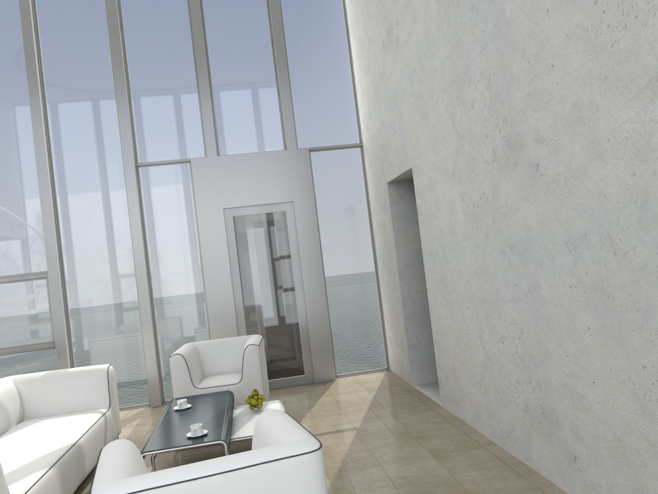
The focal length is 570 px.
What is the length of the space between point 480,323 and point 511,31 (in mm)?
1882

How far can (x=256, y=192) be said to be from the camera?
653cm

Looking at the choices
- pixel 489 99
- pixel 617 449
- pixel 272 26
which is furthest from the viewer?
pixel 272 26

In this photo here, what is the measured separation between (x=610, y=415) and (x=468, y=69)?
2204 millimetres

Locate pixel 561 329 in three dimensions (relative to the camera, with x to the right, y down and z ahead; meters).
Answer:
(1.18, 0.42, 2.89)

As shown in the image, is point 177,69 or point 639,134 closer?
point 639,134

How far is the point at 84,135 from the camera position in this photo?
639cm

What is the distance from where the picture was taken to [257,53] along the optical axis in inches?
264

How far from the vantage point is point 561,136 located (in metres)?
2.69

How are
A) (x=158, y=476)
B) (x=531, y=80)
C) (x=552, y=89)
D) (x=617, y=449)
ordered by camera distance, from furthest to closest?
(x=531, y=80)
(x=552, y=89)
(x=617, y=449)
(x=158, y=476)

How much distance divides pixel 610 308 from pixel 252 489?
5.47ft

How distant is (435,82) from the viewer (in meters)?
4.23

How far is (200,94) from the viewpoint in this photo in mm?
6480

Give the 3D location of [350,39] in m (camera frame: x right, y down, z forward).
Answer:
(0.26, -2.48, 6.81)

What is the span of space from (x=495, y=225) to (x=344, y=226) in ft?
11.1

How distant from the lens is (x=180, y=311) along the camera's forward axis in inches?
254

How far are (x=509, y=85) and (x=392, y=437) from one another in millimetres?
2626

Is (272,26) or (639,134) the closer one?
(639,134)

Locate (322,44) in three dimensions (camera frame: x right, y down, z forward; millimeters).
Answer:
(-73, -2422, 6829)

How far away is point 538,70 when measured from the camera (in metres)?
2.82

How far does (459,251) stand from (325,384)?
9.42 feet

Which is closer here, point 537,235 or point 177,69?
point 537,235

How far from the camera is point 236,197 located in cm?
649
